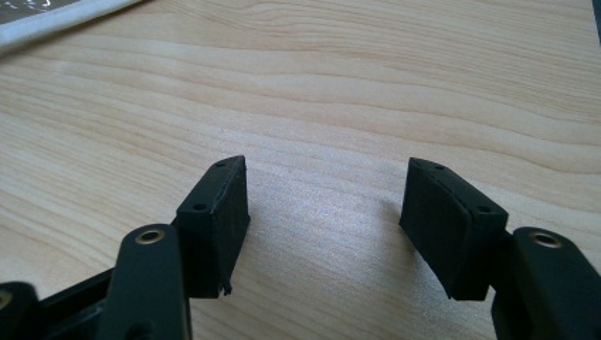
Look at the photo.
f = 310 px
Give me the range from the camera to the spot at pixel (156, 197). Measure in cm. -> approx. 11.3 cm
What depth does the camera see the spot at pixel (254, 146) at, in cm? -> approx. 12.4 cm
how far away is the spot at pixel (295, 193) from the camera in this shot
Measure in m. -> approx. 0.115 m
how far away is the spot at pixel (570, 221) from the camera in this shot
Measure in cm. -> approx. 11.0 cm
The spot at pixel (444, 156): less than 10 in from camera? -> yes
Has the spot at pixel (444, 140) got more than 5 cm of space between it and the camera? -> yes
